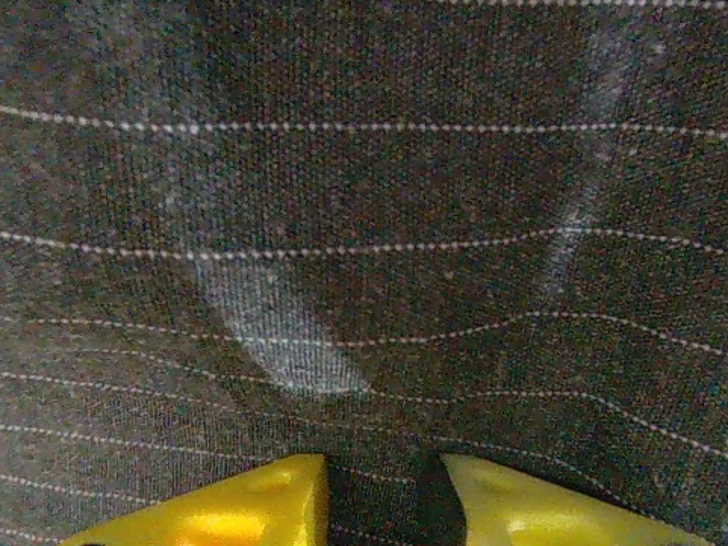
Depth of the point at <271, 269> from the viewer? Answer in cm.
7.7

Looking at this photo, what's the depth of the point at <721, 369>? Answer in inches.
2.9

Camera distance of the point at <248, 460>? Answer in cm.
8.9

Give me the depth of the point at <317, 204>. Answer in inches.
2.9

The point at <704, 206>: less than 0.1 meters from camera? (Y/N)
Y

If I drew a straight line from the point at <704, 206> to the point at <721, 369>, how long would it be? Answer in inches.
0.8

